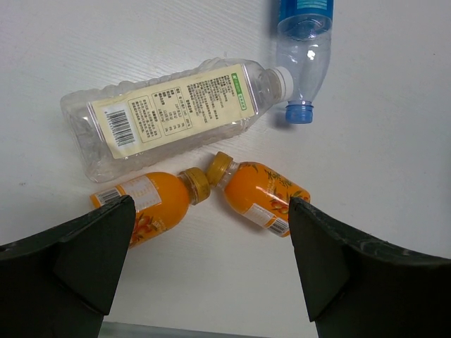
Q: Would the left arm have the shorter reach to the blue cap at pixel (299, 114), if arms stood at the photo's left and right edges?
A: no
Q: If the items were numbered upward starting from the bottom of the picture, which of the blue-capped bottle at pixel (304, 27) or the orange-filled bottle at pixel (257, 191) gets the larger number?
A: the blue-capped bottle
